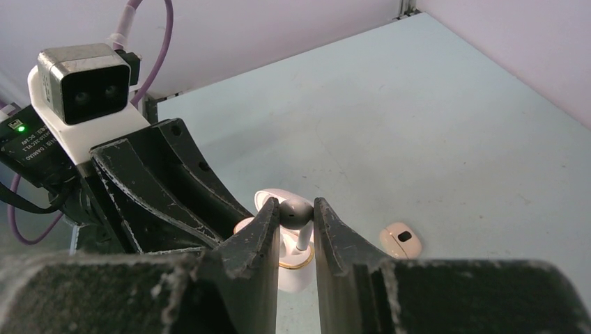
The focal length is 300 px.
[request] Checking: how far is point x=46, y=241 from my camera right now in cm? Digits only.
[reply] 51.6
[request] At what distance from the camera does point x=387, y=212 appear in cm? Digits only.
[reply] 45.2
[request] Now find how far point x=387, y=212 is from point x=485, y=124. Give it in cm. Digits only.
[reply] 25.3
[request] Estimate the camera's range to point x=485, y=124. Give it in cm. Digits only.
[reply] 52.3
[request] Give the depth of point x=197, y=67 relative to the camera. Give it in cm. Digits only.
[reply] 76.6
